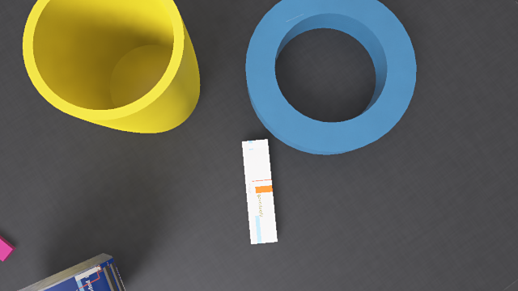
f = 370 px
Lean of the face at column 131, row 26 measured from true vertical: 5°
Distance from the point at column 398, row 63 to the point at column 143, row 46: 180 mm
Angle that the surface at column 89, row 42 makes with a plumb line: 4°
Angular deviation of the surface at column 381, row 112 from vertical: 90°
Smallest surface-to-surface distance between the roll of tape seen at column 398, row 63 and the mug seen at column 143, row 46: 31 mm
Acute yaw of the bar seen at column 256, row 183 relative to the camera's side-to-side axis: 85°
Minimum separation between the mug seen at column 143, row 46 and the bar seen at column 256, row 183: 42 mm
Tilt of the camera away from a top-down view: 6°
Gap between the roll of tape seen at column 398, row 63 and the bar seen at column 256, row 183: 6 mm
